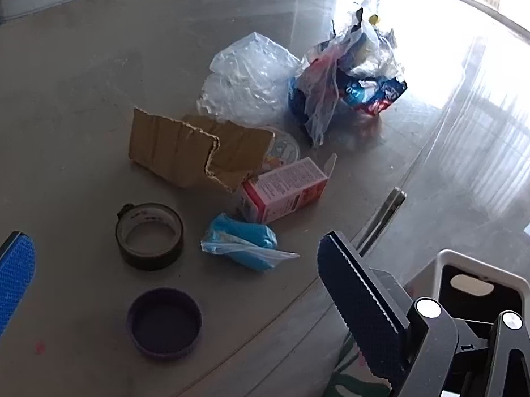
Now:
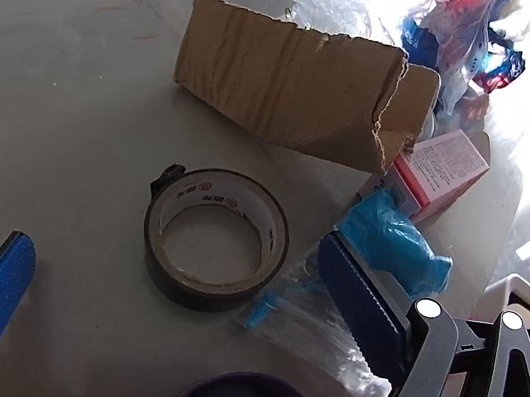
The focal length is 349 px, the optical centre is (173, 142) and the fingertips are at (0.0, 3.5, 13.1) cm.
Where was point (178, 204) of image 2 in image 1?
[133, 222]
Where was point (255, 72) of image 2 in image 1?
[167, 150]
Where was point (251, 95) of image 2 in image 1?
[167, 162]
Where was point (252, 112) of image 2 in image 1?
[169, 172]
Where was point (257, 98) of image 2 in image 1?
[170, 164]
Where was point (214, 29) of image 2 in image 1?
[144, 128]
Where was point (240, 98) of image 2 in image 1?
[162, 165]
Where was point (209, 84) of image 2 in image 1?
[146, 159]
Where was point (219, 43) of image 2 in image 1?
[147, 136]
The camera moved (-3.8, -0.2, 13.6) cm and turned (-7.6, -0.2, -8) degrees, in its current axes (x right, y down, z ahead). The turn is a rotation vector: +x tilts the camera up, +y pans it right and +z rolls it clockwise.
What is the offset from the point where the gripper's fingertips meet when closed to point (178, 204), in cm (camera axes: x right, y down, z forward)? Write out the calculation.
In image 1: (133, 222)
Lens distortion: too large to triangulate
Depth by eye: about 12.7 cm
Right of the camera = (x - centre x) * depth / focal length = (178 - 173) * 12.7 / 349 = 0.2 cm
Down from the camera = (y - centre y) * depth / focal length = (204 - 142) * 12.7 / 349 = 2.3 cm
Offset = (right, down, depth) - fingertips = (0.2, 2.3, 12.7) - (0.0, 3.5, 13.1) = (0.2, -1.2, -0.4) cm
Would closing now pinch that exact spot? maybe
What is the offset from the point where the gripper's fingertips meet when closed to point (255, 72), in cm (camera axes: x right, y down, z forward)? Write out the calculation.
In image 1: (167, 150)
Lens distortion: small
Corrected for the turn = (167, 150) rotated by (7.6, 0.2, 8) degrees = (170, 103)
Disparity in x = 170 - 255 = -85 px
Pixels from centre = 170 - 173 = -3 px
Depth = (focal length * move right - pixels from centre * move ahead) / disparity = (349 * (-3.8) - (-3) * 13.6) / (-85) = (-1326.2 - (-40.8)) / (-85) = -1285.4 / (-85) = 15.1 cm
Right of the camera = (x - centre x) * depth / focal length = (255 - 173) * 15.1 / 349 = 3.5 cm
Down from the camera = (y - centre y) * depth / focal length = (72 - 142) * 15.1 / 349 = -3.0 cm
Offset = (right, down, depth) - fingertips = (3.5, -3.0, 15.1) - (0.0, 3.5, 13.1) = (3.5, -6.5, 2.0) cm
Would closing now pinch that exact spot? no
